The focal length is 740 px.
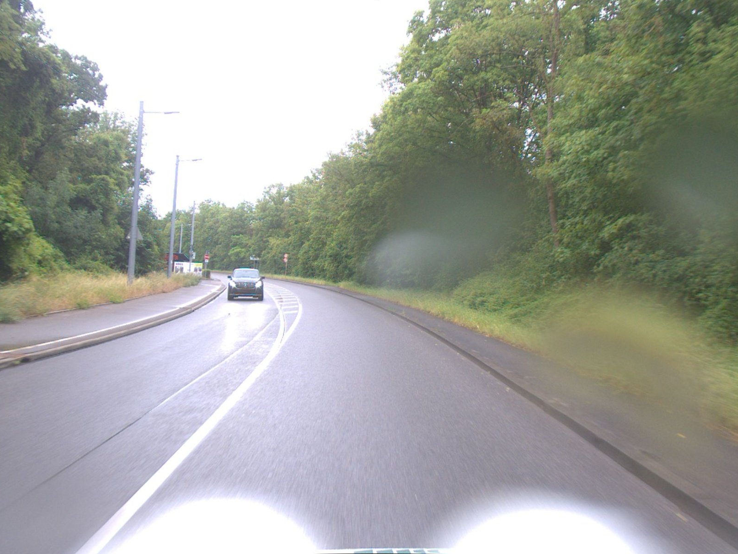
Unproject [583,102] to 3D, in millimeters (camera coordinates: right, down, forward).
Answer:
(6217, -4800, 21488)

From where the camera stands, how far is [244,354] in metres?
14.2

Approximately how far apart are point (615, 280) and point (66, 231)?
35.3 meters

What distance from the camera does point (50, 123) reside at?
4756cm

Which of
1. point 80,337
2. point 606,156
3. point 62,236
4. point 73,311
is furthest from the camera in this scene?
point 62,236

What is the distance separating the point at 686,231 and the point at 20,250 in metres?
18.4

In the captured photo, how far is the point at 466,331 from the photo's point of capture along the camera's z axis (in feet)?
63.3

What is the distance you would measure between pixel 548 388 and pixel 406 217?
3598 cm

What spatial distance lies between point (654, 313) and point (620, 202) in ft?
15.1

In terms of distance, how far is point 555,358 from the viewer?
13.3 meters

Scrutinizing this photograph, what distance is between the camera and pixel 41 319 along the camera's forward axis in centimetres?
1937

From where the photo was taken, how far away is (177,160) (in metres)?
54.3

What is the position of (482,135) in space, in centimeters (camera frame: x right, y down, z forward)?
(517, -616, 3391)

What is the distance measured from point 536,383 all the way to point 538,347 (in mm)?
4386

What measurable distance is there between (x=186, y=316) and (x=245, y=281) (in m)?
16.7

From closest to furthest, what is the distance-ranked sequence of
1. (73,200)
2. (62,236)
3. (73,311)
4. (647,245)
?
(647,245), (73,311), (62,236), (73,200)

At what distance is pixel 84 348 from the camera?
48.3 feet

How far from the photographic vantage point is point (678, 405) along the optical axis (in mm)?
8384

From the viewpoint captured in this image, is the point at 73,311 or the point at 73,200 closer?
the point at 73,311

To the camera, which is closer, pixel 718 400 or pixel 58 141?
pixel 718 400

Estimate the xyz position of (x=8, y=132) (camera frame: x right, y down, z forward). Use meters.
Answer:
(-17.63, -6.72, 36.51)

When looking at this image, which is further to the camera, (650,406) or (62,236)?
(62,236)

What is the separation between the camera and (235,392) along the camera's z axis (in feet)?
32.0
